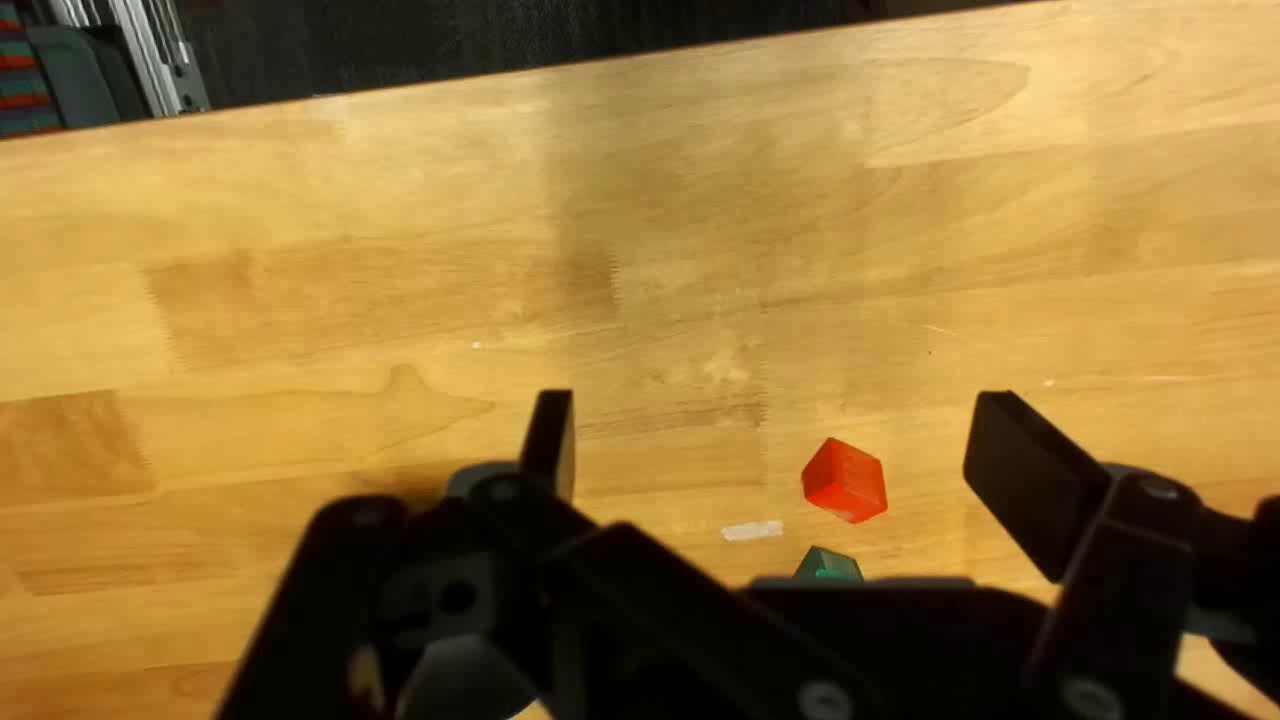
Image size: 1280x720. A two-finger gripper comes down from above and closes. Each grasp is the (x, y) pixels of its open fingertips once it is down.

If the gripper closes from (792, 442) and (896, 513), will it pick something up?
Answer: Yes

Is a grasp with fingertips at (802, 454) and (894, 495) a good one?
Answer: Yes

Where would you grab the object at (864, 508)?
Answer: [[793, 446], [892, 514]]

